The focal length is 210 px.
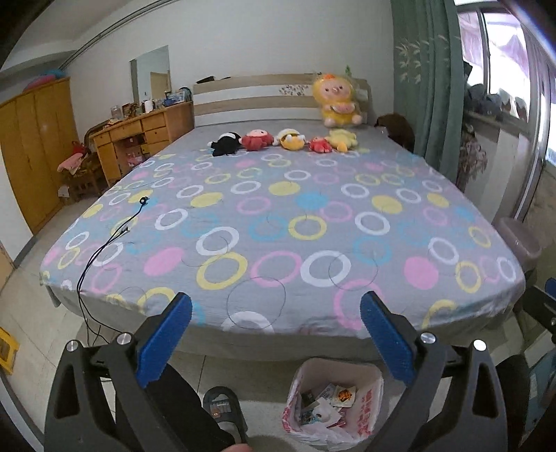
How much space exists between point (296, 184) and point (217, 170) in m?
0.386

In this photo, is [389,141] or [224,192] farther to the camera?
[389,141]

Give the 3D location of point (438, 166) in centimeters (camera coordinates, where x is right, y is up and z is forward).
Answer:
(112.8, 46.4, 110.4)

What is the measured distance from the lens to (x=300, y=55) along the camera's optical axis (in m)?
1.544

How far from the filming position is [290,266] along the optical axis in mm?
442

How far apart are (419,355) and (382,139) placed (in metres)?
1.640

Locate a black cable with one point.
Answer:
[104, 243]

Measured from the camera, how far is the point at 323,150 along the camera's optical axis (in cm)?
105.8

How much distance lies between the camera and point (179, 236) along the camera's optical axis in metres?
0.539

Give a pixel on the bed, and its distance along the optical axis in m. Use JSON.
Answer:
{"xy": [278, 216], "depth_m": 0.593}

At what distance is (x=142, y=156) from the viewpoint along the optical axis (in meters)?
1.911

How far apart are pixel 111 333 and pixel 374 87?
2.781 metres

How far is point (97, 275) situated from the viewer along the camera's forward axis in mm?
416

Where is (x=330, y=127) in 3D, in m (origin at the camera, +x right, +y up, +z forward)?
(0.460, 0.900, 1.599)

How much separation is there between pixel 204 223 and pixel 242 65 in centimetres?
197.9

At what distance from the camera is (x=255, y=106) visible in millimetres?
1844

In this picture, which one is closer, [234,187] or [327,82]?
[234,187]

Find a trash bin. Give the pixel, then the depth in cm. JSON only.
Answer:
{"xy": [334, 403], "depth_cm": 49.3}

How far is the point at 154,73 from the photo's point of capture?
1645 mm

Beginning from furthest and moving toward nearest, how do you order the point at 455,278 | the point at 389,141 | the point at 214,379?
the point at 389,141
the point at 214,379
the point at 455,278
